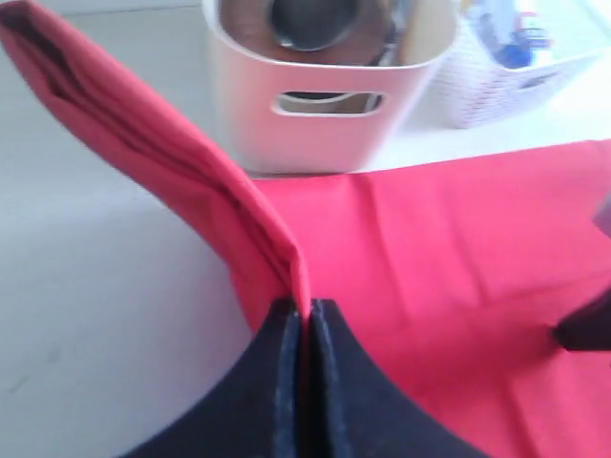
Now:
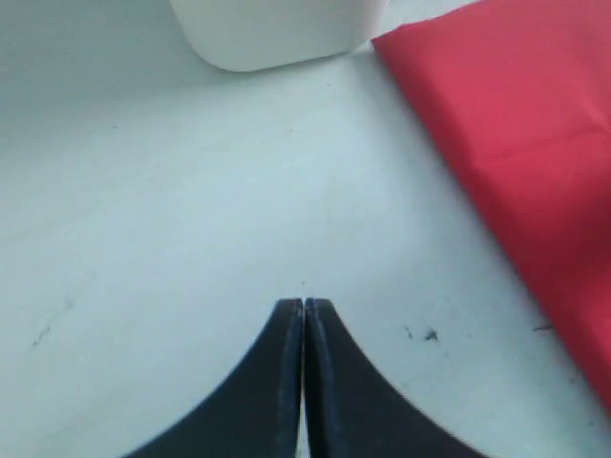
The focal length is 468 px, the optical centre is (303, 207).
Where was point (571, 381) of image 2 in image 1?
out of view
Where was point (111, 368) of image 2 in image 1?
[81, 422]
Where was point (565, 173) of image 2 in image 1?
[504, 313]
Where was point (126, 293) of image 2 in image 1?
[109, 353]
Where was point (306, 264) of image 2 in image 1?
hidden
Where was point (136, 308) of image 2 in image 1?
[115, 369]
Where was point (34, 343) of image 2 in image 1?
[15, 386]
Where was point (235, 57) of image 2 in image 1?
[247, 162]
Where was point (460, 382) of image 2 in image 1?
out of view
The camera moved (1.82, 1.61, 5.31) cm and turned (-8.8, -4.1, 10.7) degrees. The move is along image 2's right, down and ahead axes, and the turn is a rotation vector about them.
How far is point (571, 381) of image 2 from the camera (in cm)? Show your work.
In image 1: out of view, so can't triangulate
Depth: about 28.3 cm
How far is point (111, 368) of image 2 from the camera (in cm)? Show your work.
In image 1: (81, 422)
Lens distortion: small
Corrected for the turn = (81, 422) rotated by (8.8, 4.1, -10.7) degrees = (166, 367)
Parallax in x = 166 - 111 = 55 px
Pixels from centre = 166 - 303 = -137 px
Depth = (focal length * move right - pixels from centre * move ahead) / parallax = (468 * 1.82 - (-137) * 5.31) / 55 = (851.76 - (-727.47)) / 55 = 1579.23 / 55 = 28.7 cm
